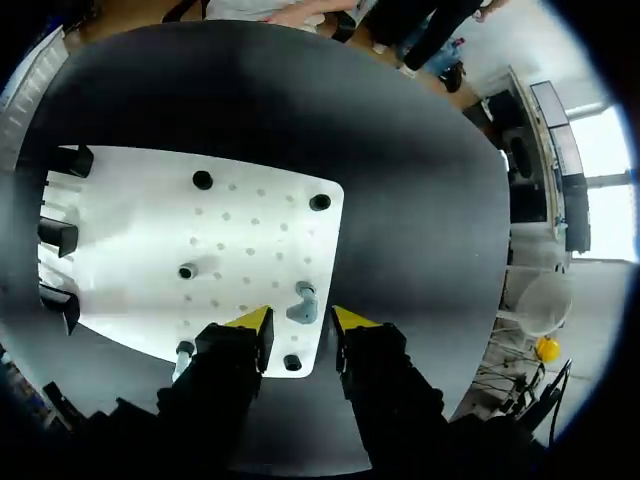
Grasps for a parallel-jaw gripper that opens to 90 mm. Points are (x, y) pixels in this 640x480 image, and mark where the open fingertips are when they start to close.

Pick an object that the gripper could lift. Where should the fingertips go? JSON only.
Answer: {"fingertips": [[269, 306], [323, 295]]}

